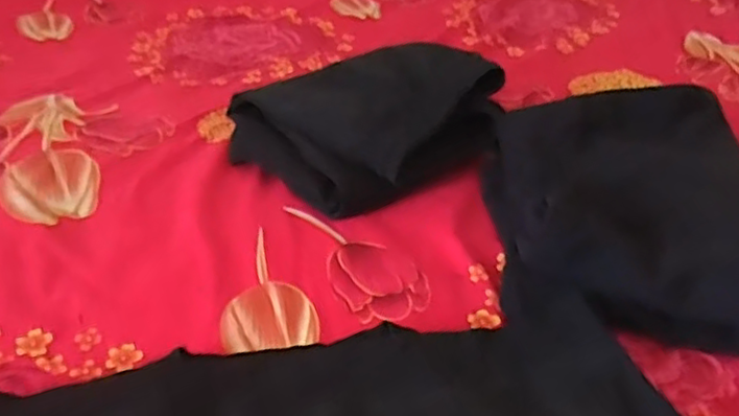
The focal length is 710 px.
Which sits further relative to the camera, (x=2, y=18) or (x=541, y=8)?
(x=541, y=8)

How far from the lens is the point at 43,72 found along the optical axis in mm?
1095

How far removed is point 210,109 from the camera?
3.289ft

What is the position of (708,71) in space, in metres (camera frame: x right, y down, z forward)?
(0.550, -0.221, 1.146)

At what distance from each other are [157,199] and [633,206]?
524 mm

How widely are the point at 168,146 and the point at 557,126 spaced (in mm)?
484

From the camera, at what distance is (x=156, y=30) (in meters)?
1.257

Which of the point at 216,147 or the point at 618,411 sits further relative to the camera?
the point at 216,147

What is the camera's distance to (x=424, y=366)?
615mm

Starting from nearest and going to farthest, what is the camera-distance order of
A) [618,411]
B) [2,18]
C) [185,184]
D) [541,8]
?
1. [618,411]
2. [185,184]
3. [2,18]
4. [541,8]

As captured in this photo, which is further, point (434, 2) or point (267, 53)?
point (434, 2)

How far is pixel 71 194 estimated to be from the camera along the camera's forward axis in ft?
2.674

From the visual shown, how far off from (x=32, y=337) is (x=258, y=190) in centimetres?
29.6

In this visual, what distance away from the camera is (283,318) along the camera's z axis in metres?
0.678

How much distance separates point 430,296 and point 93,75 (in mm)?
688

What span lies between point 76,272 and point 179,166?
0.203 metres

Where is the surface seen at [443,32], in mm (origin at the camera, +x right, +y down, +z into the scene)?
(135, -320, 1293)

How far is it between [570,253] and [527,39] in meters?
0.678

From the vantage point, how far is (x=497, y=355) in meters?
0.645

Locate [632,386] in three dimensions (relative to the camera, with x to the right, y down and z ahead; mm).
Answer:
(226, 153, 608)

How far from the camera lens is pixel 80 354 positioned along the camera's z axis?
63.0 cm

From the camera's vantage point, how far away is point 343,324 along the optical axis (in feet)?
2.226

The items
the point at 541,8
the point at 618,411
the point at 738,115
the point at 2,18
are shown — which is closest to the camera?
the point at 618,411
